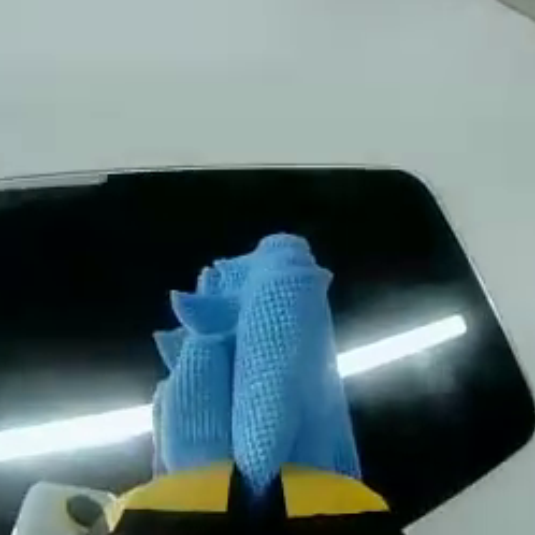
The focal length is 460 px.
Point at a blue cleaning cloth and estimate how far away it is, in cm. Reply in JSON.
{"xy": [250, 396], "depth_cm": 11.9}
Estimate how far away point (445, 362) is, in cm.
18.7
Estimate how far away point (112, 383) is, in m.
0.135
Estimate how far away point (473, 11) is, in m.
0.578
